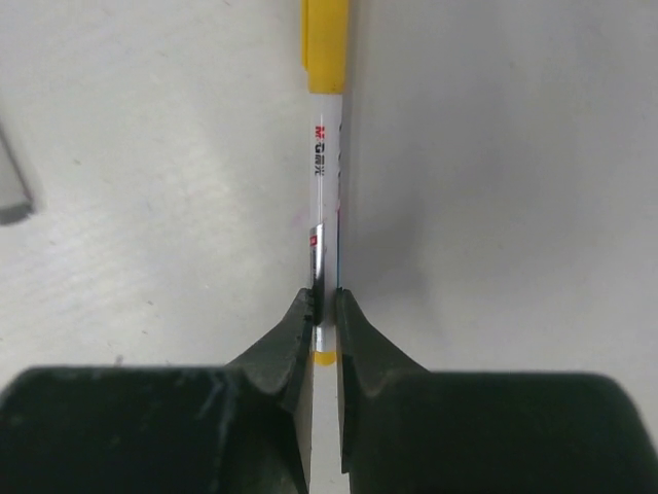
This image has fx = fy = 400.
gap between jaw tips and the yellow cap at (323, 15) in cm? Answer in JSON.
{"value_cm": 9.1}

